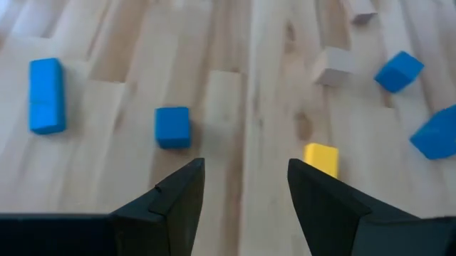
Is the blue cube at (x=400, y=72) the wrong answer to 'which is more to the right in this image, the blue cube at (x=400, y=72) or the yellow block at (x=320, y=153)?' no
Turn the image a quarter turn anticlockwise: which of the plain wood cube at (x=333, y=66) or the yellow block at (x=320, y=153) is then nearer the left-hand edge? the plain wood cube
With a dark bar growing down from the image's top, would the blue cube at (x=400, y=72) stay uncovered longer than the yellow block at (x=320, y=153)? no
Suppose the picture is rotated 270 degrees counterclockwise. Is the yellow block at (x=320, y=153) then in the top or bottom half? bottom
